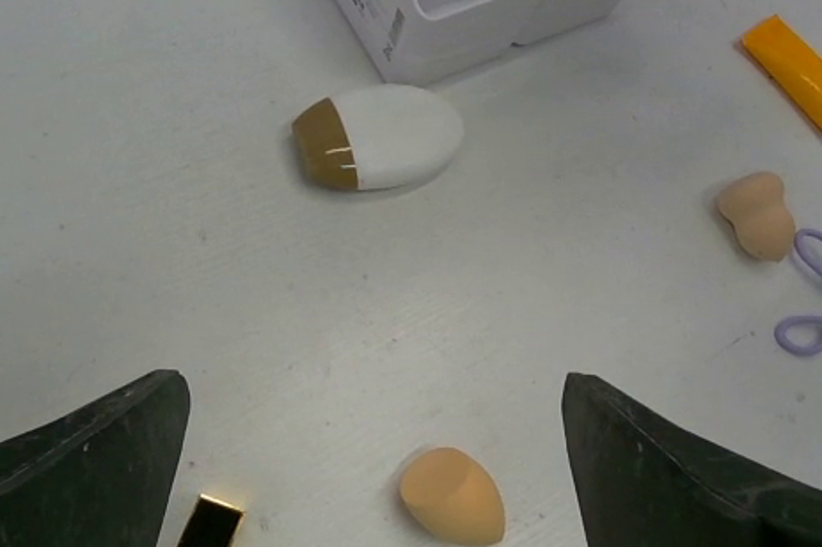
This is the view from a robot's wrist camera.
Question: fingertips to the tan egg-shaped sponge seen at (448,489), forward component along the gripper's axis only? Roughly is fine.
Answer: 6 cm.

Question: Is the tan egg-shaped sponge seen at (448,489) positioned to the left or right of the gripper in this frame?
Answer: Right.

